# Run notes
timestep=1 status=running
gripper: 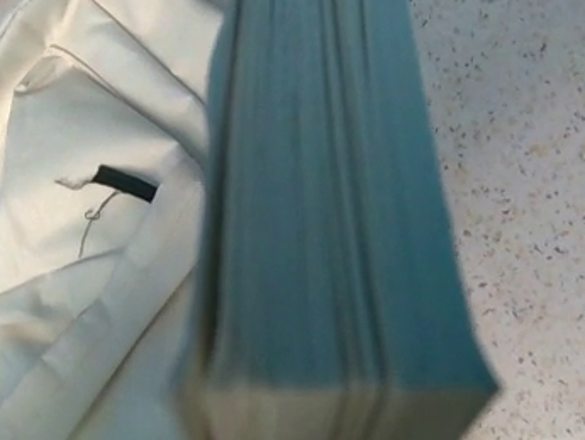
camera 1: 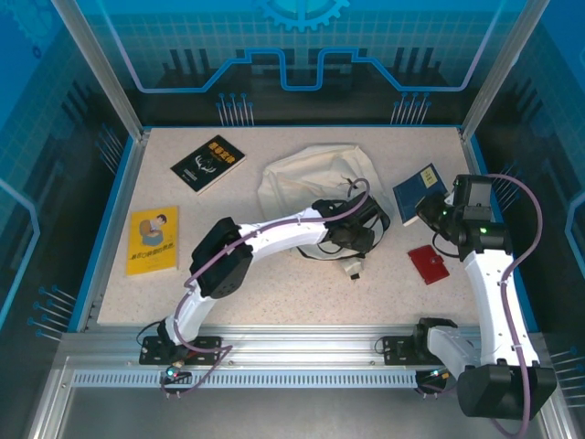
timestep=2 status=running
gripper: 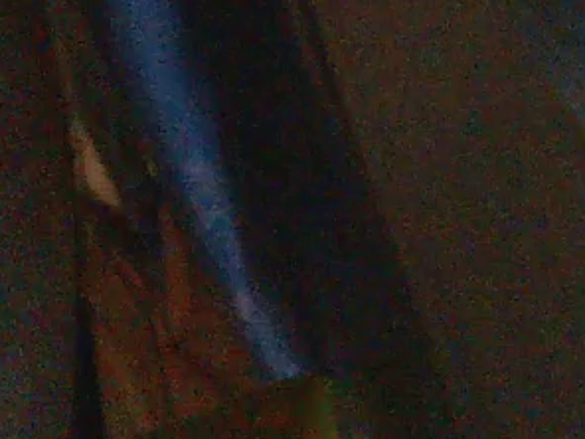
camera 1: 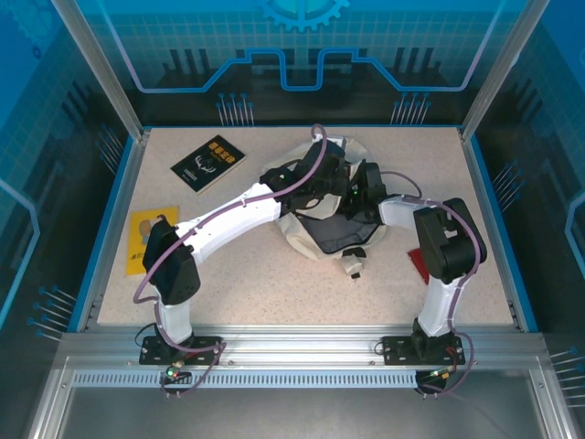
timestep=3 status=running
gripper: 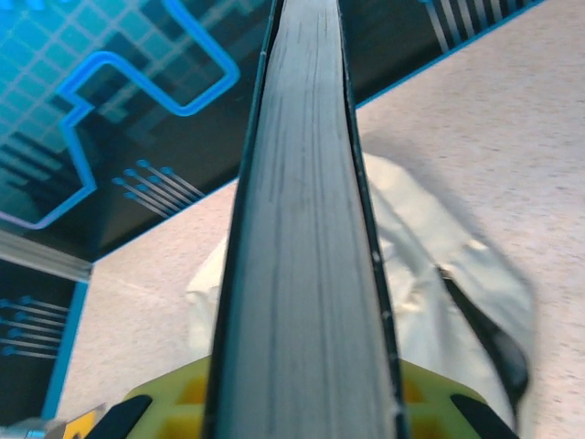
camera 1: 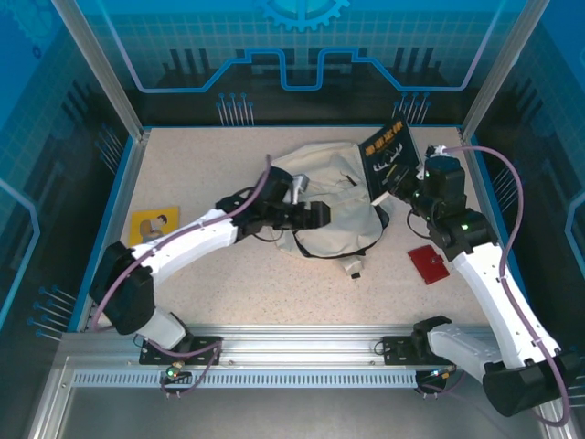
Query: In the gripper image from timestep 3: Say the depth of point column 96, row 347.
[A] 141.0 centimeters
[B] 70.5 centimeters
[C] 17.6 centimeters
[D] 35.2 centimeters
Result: B
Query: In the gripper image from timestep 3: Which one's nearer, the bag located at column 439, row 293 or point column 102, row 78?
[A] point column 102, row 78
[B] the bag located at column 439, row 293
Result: B
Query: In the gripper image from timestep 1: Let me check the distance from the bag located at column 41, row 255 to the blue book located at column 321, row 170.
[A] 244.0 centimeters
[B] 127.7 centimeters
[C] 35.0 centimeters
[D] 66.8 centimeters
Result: C
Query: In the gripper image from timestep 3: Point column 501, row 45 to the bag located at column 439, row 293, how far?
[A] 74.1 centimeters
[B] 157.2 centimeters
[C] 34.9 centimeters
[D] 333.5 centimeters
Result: C
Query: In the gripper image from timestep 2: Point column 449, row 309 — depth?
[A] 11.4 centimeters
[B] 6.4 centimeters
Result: B
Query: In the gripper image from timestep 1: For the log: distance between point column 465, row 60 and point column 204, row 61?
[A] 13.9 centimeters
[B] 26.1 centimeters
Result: A
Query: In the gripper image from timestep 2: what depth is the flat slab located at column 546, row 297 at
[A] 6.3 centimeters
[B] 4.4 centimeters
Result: A
